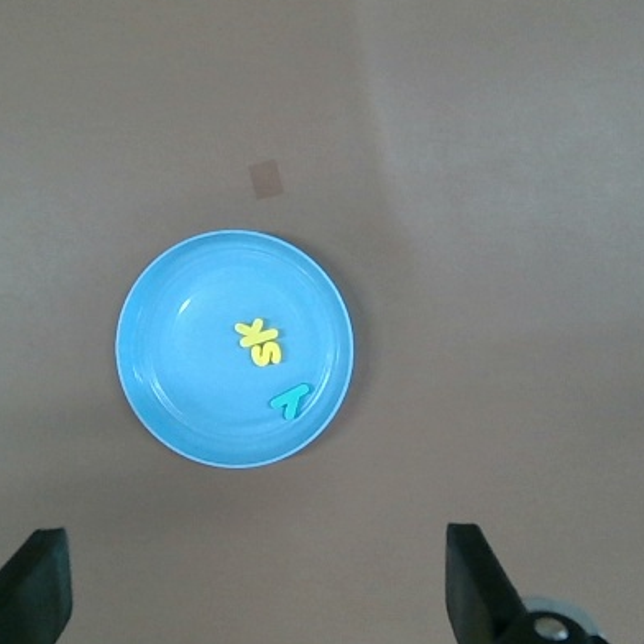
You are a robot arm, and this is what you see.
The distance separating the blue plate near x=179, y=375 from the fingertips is 39.7 cm.
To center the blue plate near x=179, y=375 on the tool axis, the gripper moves 9.5 cm to the left and 3.8 cm down.
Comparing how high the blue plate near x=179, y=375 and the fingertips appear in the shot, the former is higher.
